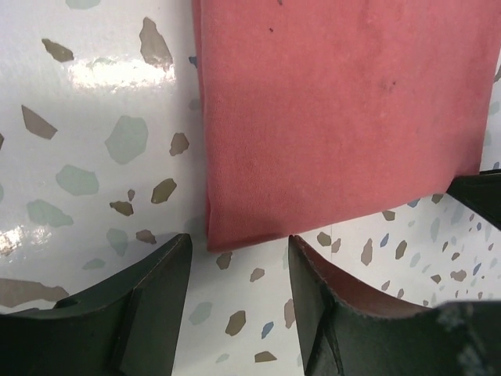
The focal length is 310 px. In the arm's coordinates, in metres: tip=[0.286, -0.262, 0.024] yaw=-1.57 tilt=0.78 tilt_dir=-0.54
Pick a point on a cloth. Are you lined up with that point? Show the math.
Cloth: pixel (345, 107)
Going straight down, the gripper lands at: (238, 240)
Offset right in the picture ≈ 0.059 m
Offset up in the picture ≈ 0.065 m
Picture right, in the arm's axes = (cos(yaw), sin(yaw)) = (cos(-1.57), sin(-1.57)) = (0.001, -1.000)
Picture up, in the arm's axes = (-sin(yaw), cos(yaw)) = (1.000, 0.001)
Move = offset right · picture right + offset up · picture up = 0.059 · (0.001, -1.000) + 0.065 · (1.000, 0.001) = (0.065, -0.059) m
Target = tip + move = (0.286, -0.262) + (0.065, -0.059) = (0.351, -0.321) m
Length of the move = √(0.065² + (-0.059)²) = 0.088 m
Lined up (within 0.02 m)? 0.088 ≥ 0.02, so no
